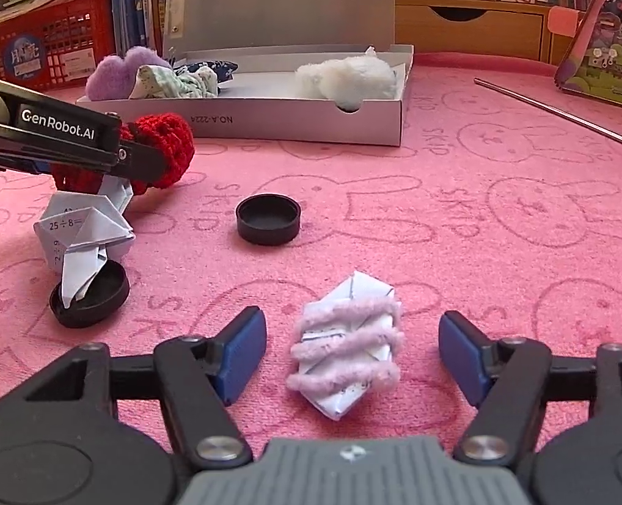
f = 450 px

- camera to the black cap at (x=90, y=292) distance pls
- 18.6 cm.
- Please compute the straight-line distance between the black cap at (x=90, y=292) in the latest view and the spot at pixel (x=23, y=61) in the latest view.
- 65.1 cm.
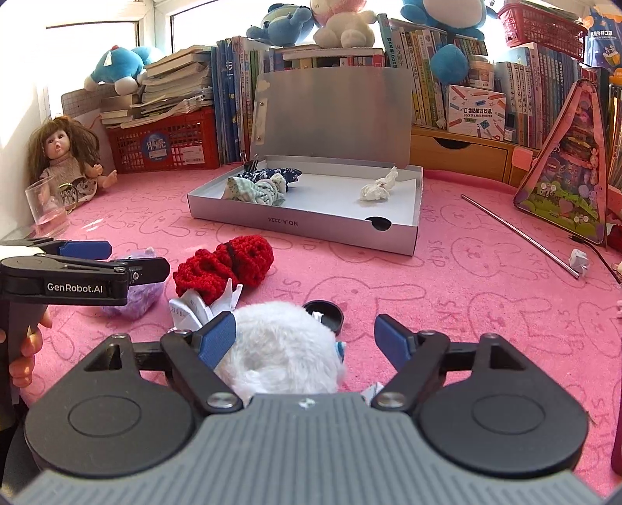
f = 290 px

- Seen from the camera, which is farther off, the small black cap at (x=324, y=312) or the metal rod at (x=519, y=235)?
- The metal rod.
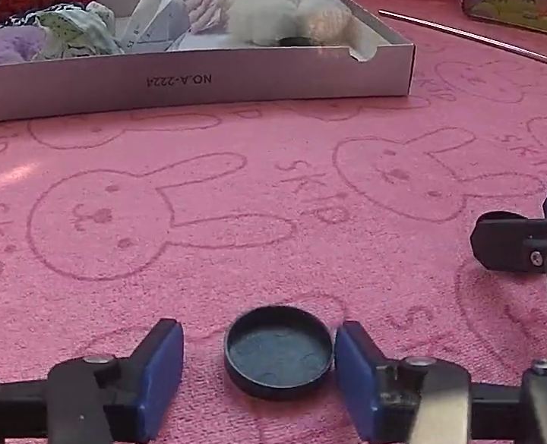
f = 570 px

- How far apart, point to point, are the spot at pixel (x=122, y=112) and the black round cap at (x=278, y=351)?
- 19.7 cm.
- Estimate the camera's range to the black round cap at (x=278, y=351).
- 16.6 cm.
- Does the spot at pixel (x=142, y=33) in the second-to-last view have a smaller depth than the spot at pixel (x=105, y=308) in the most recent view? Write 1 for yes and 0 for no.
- 0
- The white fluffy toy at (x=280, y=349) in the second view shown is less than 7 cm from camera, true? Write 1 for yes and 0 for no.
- 0
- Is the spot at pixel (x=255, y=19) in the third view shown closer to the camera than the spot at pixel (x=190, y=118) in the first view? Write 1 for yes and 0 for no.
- 0
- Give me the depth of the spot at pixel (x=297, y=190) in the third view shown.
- 25.1 cm.
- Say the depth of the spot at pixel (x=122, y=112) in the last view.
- 31.1 cm.
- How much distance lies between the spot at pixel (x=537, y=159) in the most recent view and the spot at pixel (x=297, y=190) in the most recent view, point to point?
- 14.6 cm.
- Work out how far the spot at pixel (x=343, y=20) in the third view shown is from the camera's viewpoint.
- 41.1 cm.
